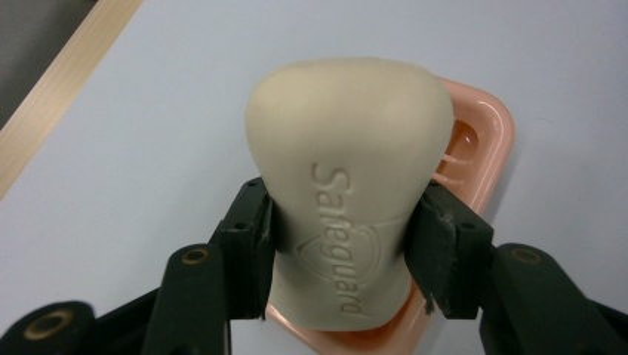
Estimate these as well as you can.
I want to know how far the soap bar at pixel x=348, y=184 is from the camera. About 3.0 inches
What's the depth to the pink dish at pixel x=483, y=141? About 5.3 inches
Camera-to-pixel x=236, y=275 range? About 2.9 inches
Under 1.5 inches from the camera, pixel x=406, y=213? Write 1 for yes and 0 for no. 0
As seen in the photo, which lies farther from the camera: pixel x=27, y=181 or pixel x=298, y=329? Pixel x=27, y=181
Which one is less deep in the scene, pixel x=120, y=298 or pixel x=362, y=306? Pixel x=362, y=306
